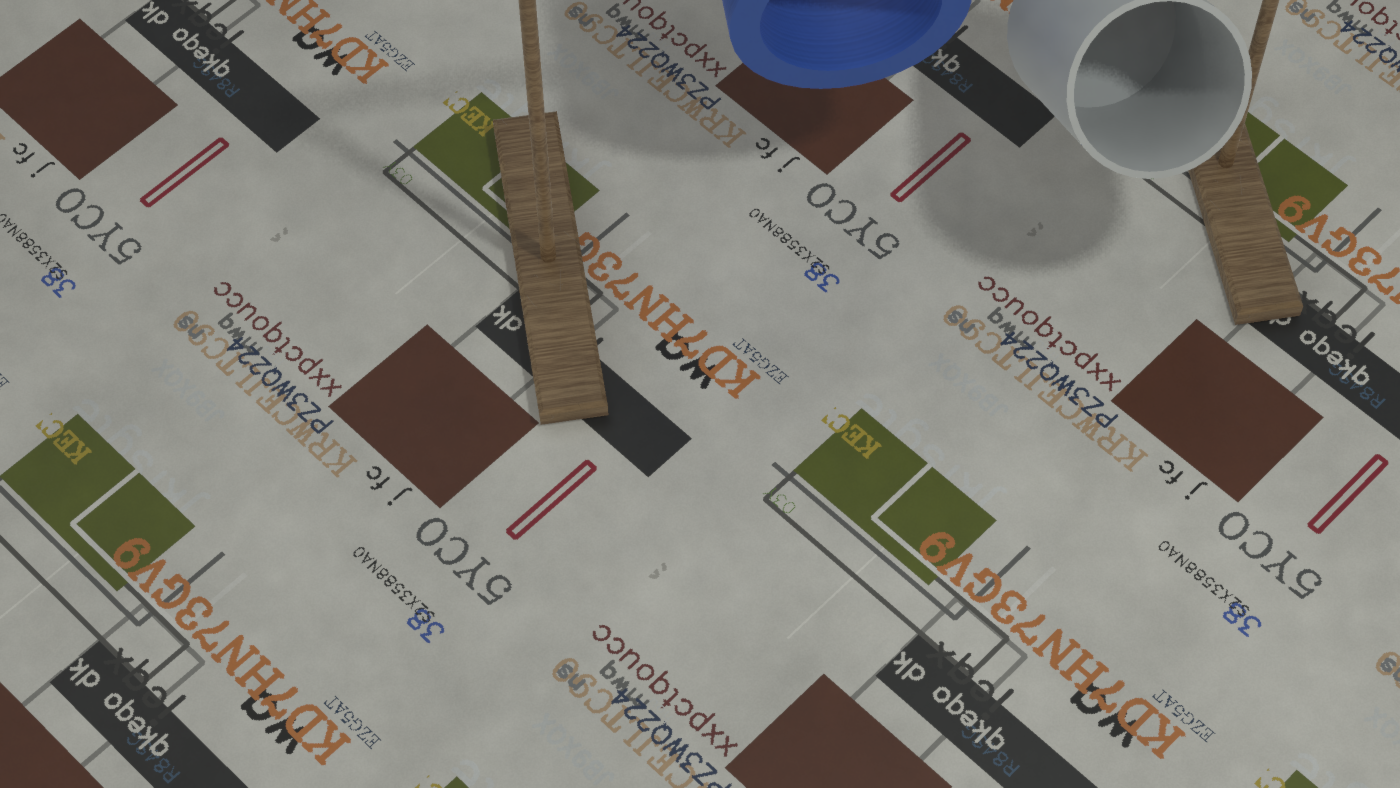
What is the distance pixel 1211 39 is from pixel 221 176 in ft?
1.500

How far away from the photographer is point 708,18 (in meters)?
1.379

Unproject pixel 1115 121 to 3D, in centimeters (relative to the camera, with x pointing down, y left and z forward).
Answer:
(-11.6, -17.8, 123.3)

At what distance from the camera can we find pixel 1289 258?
1311 mm

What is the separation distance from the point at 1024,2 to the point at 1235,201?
16.2 centimetres

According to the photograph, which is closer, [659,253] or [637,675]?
[637,675]

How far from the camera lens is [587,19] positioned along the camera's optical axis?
1379 millimetres

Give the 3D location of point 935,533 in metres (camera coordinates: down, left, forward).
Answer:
(0.060, -0.101, 1.241)

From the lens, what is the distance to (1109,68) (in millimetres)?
1247

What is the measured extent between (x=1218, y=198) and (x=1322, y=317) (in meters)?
0.072

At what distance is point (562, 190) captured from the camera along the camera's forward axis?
1.315 metres

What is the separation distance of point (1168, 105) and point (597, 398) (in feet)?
0.905

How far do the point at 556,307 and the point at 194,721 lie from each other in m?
0.244

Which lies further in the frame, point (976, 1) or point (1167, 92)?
point (976, 1)

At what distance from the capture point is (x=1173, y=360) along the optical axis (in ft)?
4.214

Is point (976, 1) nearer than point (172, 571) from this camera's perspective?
No

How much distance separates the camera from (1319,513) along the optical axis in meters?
1.246

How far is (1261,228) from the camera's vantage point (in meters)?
1.305

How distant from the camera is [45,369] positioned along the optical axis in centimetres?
128.2

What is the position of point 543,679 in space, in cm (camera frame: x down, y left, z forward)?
(11.9, 6.5, 120.7)
